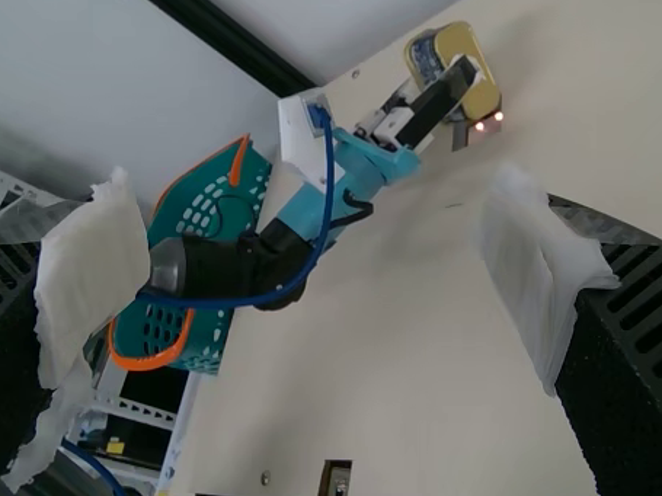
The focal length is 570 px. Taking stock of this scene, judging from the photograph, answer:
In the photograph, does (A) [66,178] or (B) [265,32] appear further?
(A) [66,178]

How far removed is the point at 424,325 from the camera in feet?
1.748

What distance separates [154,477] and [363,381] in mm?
1224

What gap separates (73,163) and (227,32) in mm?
678

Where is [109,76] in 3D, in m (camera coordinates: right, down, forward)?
(-0.407, -0.317, 1.043)

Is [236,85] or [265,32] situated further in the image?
[236,85]

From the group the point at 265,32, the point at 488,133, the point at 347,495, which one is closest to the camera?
the point at 347,495

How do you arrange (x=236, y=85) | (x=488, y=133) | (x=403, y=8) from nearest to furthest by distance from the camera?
(x=488, y=133) → (x=403, y=8) → (x=236, y=85)

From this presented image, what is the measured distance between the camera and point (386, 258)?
0.613 metres

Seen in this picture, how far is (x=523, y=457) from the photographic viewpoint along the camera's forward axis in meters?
0.411

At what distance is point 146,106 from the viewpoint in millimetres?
1106

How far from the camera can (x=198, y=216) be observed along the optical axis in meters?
1.077

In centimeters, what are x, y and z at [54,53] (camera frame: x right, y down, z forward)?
(-49.7, -35.1, 101.4)

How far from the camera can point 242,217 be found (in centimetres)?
85.2

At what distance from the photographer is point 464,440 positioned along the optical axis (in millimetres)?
453

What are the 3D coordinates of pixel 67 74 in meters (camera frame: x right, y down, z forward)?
(-0.493, -0.325, 1.060)

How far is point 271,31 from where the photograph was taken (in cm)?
88.0

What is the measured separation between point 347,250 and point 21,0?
0.711 meters

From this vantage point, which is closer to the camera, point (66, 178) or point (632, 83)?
point (632, 83)

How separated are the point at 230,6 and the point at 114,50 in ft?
0.856

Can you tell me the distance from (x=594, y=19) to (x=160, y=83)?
2.508 feet

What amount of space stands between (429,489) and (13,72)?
1065mm

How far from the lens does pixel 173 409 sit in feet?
4.717
